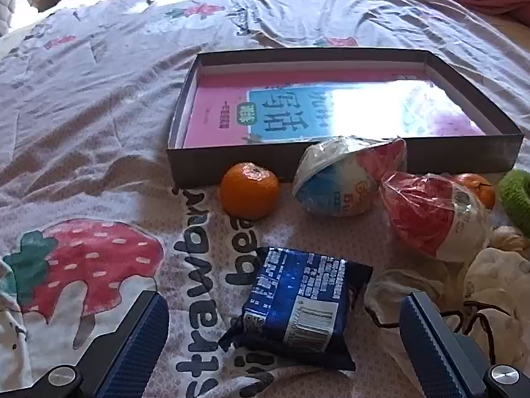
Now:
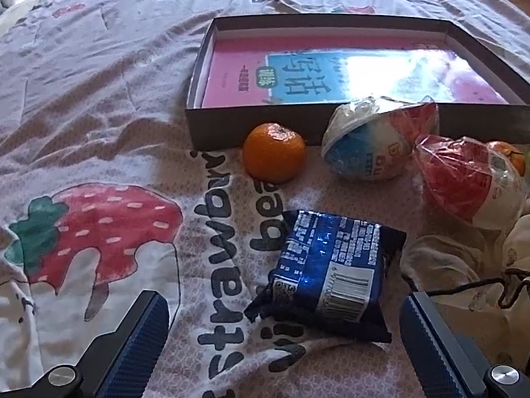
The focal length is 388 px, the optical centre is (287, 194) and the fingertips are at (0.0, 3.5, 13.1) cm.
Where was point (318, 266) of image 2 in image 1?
[286, 300]
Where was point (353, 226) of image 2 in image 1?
[319, 262]
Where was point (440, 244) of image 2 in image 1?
[403, 278]
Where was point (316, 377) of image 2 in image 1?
out of view
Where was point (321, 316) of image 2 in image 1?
[289, 346]
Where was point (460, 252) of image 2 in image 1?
[421, 285]
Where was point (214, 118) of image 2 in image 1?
[193, 157]
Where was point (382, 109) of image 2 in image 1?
[349, 149]
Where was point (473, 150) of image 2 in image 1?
[437, 186]
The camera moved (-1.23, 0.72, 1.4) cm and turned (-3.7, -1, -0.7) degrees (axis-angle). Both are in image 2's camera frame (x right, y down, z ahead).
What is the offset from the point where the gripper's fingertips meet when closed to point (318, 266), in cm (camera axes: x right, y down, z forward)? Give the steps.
Match in image 1: (286, 300)
Lens distortion: small
With the camera's turn undone = (286, 300) rotated by (3.7, 1, 0.7) degrees = (292, 274)
Disparity in x = 292 - 318 = -26 px
Pixels from centre = 292 - 287 = 5 px
Depth = (focal length × move right - pixels from centre × move ahead) / disparity = (388 × (-1.23) - 5 × 1.4) / (-26) = (-477.24 - 7) / (-26) = -484.24 / (-26) = 18.6 cm
Right of the camera = (x - centre x) × depth / focal length = (318 - 287) × 18.6 / 388 = 1.5 cm
Down from the camera = (y - centre y) × depth / focal length = (266 - 194) × 18.6 / 388 = 3.5 cm
Offset = (right, down, depth) - fingertips = (1.5, 3.5, 18.6) - (0.0, 3.5, 13.1) = (1.5, 0.0, 5.5) cm
Between the fingers? no
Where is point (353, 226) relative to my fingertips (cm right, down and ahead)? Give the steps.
Match in image 1: (319, 262)
Lens distortion: small
With the camera's turn undone = (319, 262) rotated by (3.7, 1, 0.7) degrees = (325, 237)
Disparity in x = 325 - 353 = -28 px
Pixels from centre = 325 - 287 = 38 px
Depth = (focal length × move right - pixels from centre × move ahead) / disparity = (388 × (-1.23) - 38 × 1.4) / (-28) = (-477.24 - 53.2) / (-28) = -530.44 / (-28) = 18.9 cm
Right of the camera = (x - centre x) × depth / focal length = (353 - 287) × 18.9 / 388 = 3.2 cm
Down from the camera = (y - centre y) × depth / focal length = (226 - 194) × 18.9 / 388 = 1.6 cm
Offset = (right, down, depth) - fingertips = (3.2, 1.6, 18.9) - (0.0, 3.5, 13.1) = (3.2, -1.9, 5.8) cm
Between the fingers? no
